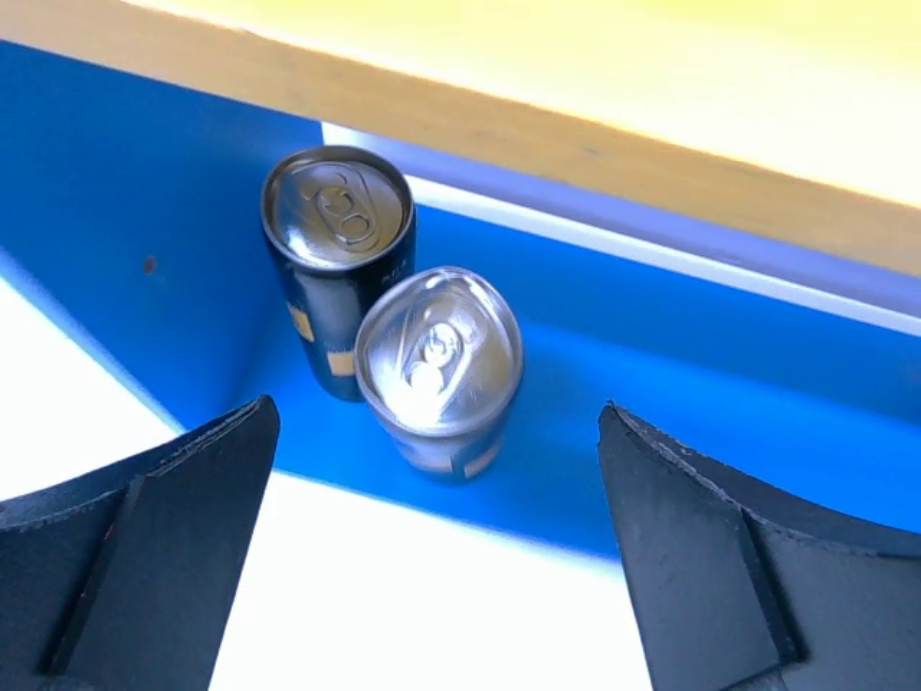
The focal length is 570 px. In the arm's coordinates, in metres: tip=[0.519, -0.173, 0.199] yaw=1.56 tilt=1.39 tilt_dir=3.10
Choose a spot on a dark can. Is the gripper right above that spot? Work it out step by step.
Dark can: at (337, 205)
Going straight down, the gripper lands at: (426, 446)
Gap right in the picture ≈ -0.036 m
Gap up in the picture ≈ 0.085 m
Picture right, in the arm's axes = (cos(yaw), sin(yaw)) = (cos(1.56), sin(1.56)) = (0.011, 1.000)
Picture up, in the arm's axes = (-sin(yaw), cos(yaw)) = (-1.000, 0.011)
Move = gap right * picture right + gap up * picture up = -0.036 * (0.011, 1.000) + 0.085 * (-1.000, 0.011) = (-0.085, -0.035) m
Goal = tip + move = (0.519, -0.173) + (-0.085, -0.035) = (0.434, -0.208) m
Length of the move = sqrt((-0.085)^2 + (-0.035)^2) = 0.092 m
Lined up (within 0.02 m)? 0.092 >= 0.02, so no
